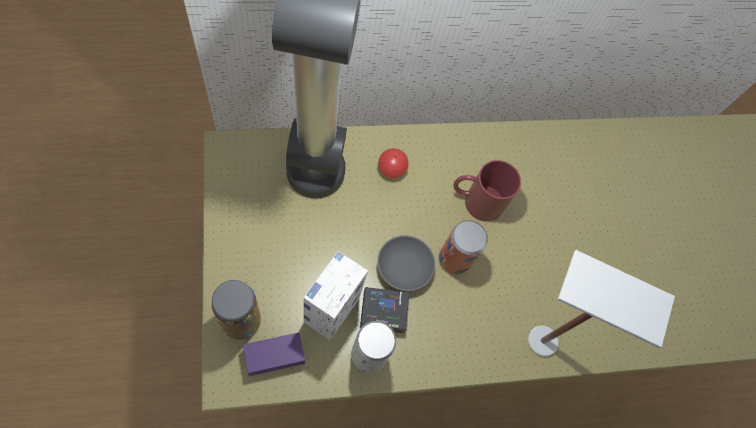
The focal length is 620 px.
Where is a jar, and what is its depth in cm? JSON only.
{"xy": [236, 309], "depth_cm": 97.2}
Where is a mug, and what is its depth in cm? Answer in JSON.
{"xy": [496, 184], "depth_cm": 124.9}
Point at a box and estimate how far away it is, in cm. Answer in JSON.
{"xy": [333, 295], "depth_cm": 97.5}
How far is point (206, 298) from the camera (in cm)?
111.6
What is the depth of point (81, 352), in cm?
176.4
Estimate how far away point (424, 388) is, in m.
1.096
